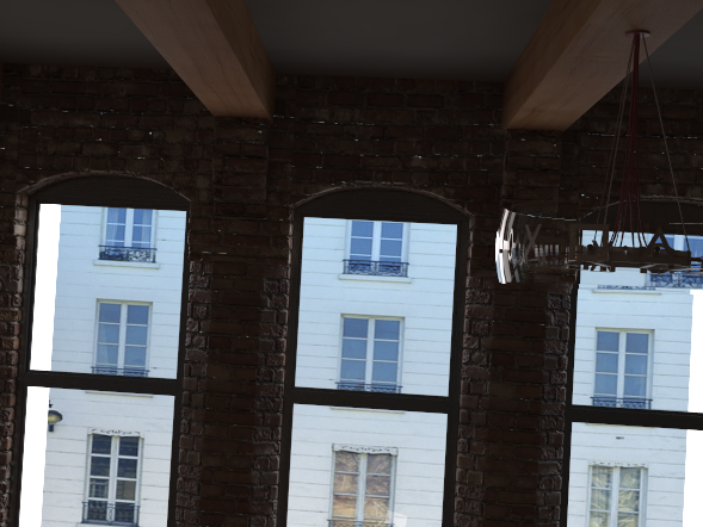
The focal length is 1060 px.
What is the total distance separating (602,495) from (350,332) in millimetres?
1563

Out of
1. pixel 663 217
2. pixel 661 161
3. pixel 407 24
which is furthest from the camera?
pixel 661 161

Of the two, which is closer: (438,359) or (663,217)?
(663,217)

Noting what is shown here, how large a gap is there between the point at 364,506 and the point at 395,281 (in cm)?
121

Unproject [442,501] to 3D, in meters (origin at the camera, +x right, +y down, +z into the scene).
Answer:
(0.48, 1.26, 5.63)

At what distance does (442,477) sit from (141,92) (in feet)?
8.48

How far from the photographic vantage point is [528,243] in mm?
3170

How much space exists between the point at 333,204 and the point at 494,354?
3.80 feet

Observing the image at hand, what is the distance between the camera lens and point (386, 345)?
5.69 metres

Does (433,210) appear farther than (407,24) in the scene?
Yes

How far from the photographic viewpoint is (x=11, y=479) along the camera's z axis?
567cm

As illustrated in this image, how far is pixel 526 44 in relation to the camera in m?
4.67

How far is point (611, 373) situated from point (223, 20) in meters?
3.06

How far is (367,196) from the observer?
18.6ft

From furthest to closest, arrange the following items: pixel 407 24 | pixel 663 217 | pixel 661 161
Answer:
pixel 661 161, pixel 407 24, pixel 663 217

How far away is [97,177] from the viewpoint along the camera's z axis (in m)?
5.71

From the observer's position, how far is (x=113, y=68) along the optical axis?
553 cm

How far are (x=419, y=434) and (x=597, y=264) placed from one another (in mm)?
2796

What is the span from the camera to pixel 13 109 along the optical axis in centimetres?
554

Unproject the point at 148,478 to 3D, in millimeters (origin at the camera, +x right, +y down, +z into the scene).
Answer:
(-1099, 1167, 5665)

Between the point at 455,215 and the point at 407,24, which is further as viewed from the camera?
the point at 455,215

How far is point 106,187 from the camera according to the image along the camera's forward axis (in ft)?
18.7

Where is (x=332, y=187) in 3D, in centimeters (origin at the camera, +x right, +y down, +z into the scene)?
(-10, -39, 549)
